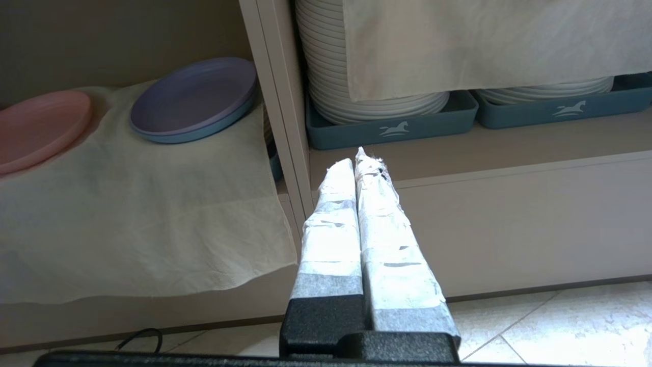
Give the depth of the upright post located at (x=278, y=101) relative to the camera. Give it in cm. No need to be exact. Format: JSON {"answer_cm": 35}
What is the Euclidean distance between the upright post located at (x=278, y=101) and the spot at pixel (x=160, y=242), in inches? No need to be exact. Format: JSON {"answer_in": 11}
